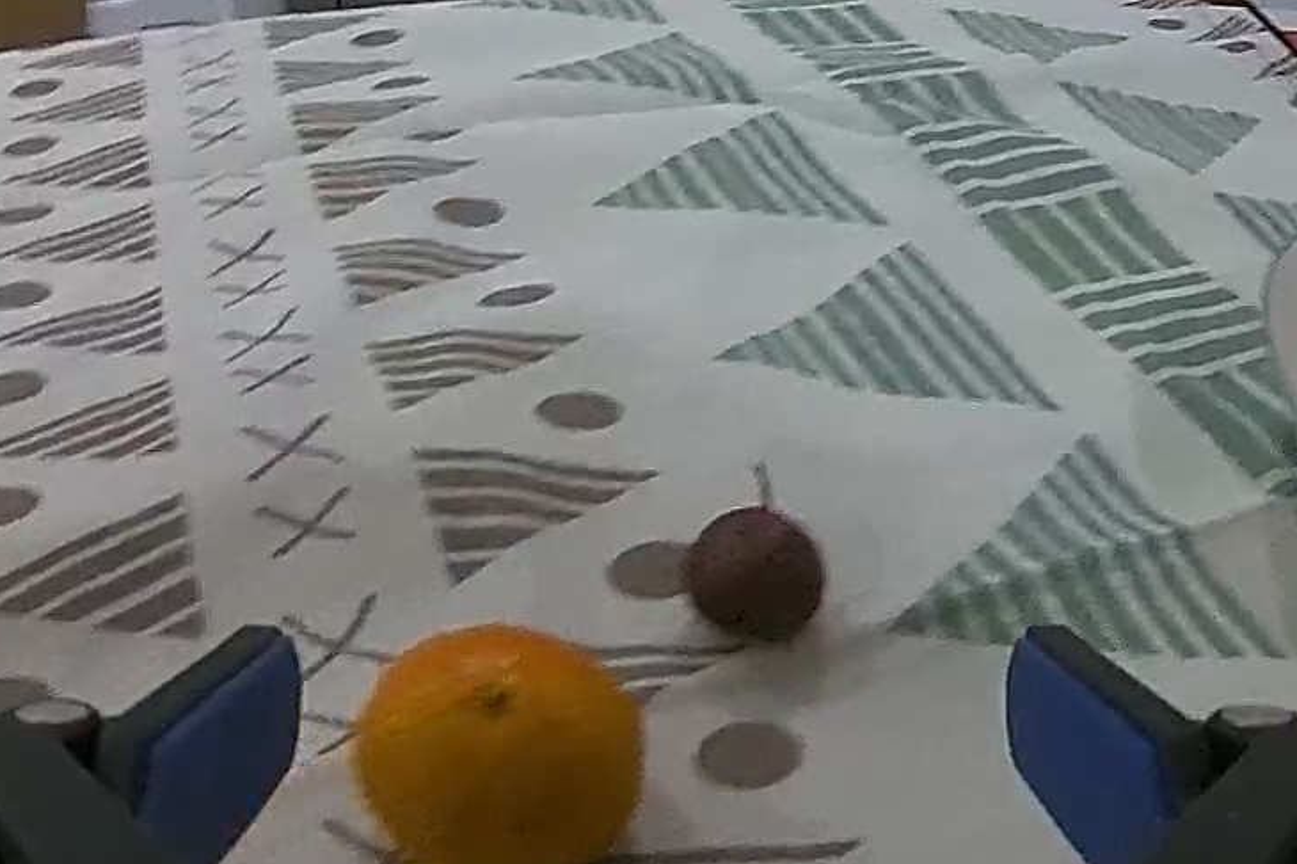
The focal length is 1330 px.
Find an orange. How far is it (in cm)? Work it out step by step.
Pixel: (500, 745)
Opposite edges: (359, 716), (637, 799)
Apparent size = √((637 − 359)² + (799 − 716)²) = 290 px
True size ≈ 4.3 cm
Depth = focal length × true size ÷ apparent size = 1330 × 4.3 ÷ 290 = 19.7 cm
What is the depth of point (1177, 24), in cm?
54.1
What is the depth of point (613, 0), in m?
0.508
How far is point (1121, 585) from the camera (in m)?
0.251
